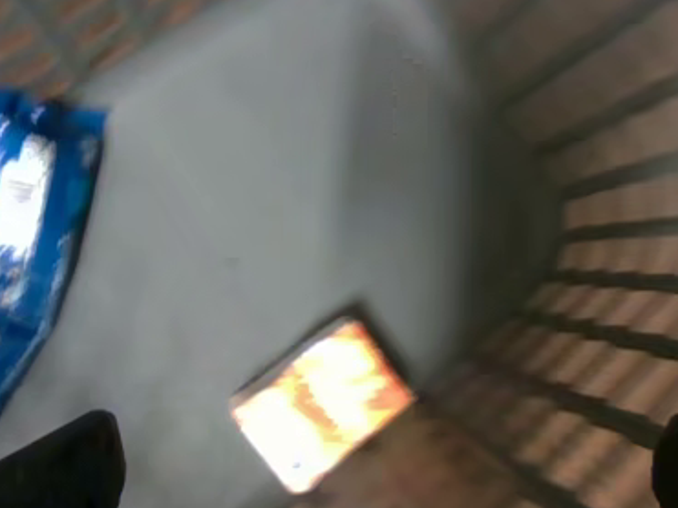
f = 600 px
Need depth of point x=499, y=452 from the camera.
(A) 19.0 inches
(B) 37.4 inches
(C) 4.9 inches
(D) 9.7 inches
(D) 9.7 inches
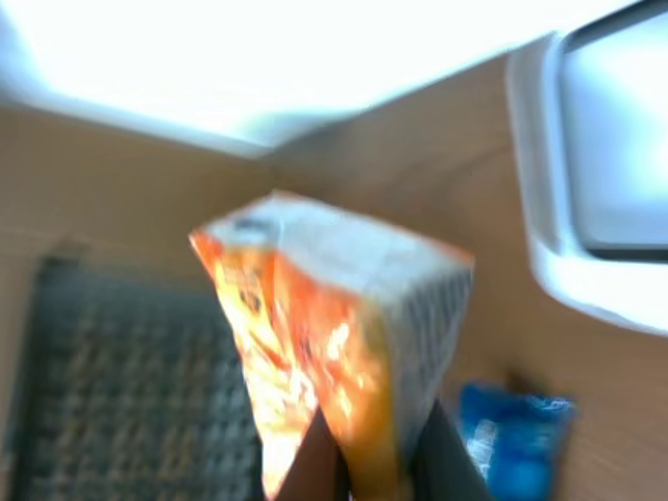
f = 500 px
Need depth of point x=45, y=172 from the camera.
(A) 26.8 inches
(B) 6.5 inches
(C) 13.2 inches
(A) 26.8 inches
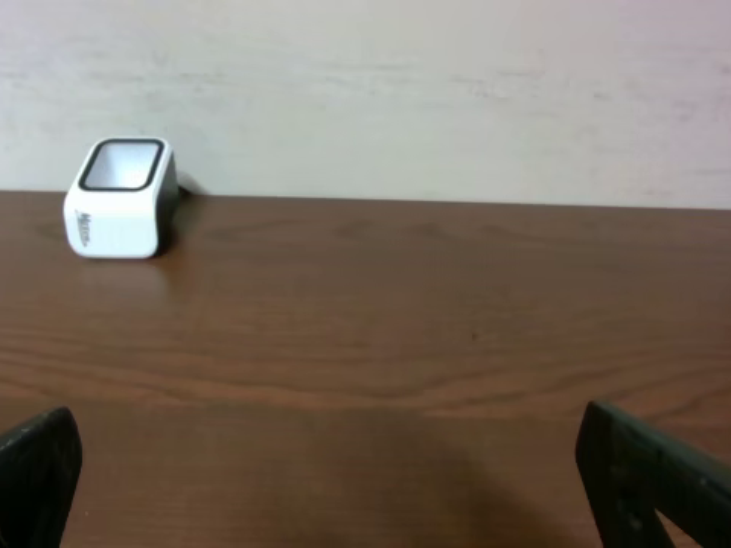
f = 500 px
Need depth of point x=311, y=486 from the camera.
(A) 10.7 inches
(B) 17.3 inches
(A) 10.7 inches
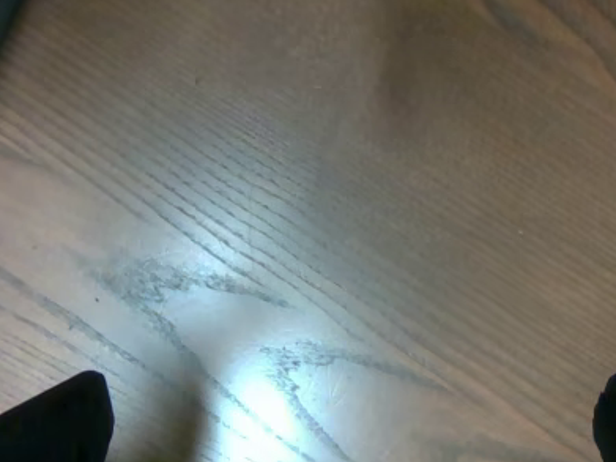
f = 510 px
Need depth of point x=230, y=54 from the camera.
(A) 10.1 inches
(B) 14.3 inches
(A) 10.1 inches
